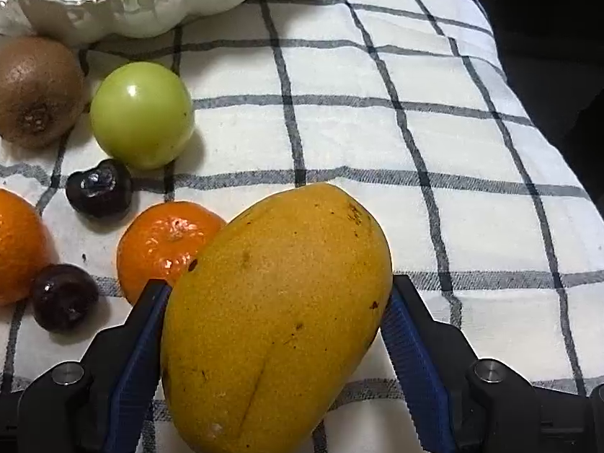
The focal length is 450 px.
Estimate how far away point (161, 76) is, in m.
0.19
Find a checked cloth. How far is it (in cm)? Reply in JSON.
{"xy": [360, 73], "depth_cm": 25.6}
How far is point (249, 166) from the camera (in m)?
0.21
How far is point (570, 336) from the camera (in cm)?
15.7
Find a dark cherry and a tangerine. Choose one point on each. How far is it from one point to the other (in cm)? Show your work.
Dark cherry: pixel (63, 291), depth ~ 14.3 cm
Tangerine: pixel (163, 236), depth ~ 14.7 cm
Difference in the image plane ~ 4.4 cm
Depth difference = 14.7 - 14.3 = 0.4 cm
Distance = sqrt(difference in the image plane**2 + depth difference**2) = sqrt(4.4**2 + 0.4**2) = 4.4 cm
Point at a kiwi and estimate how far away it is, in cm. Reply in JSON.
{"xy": [32, 90], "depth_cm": 18.4}
